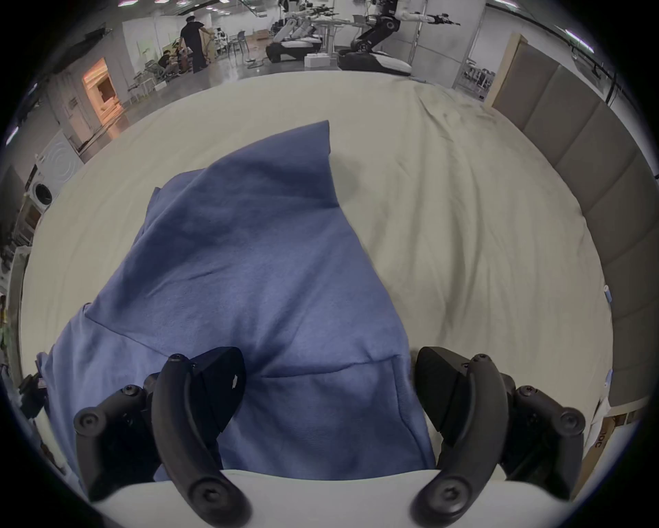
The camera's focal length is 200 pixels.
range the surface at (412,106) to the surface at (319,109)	6.1 inches.
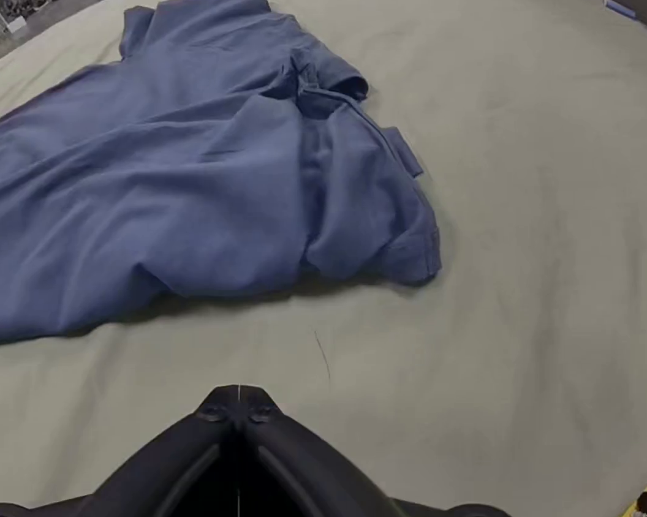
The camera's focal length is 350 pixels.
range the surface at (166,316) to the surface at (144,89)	9.4 inches.
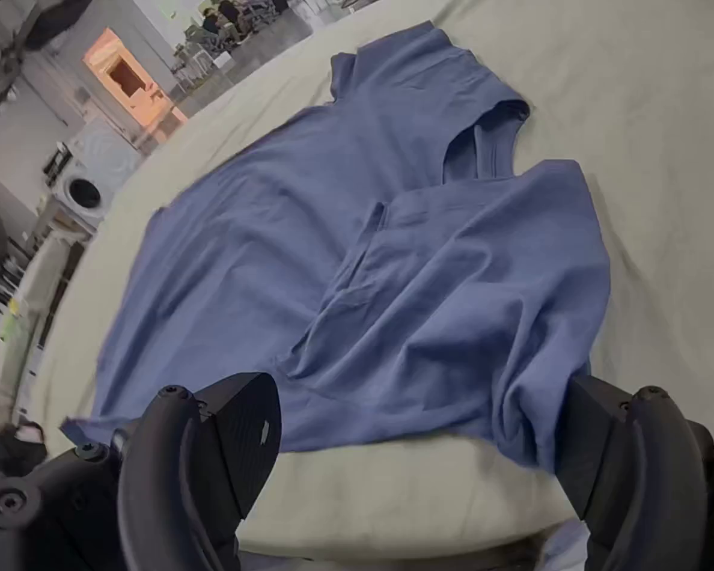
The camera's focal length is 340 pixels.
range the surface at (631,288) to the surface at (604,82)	8.7 inches.
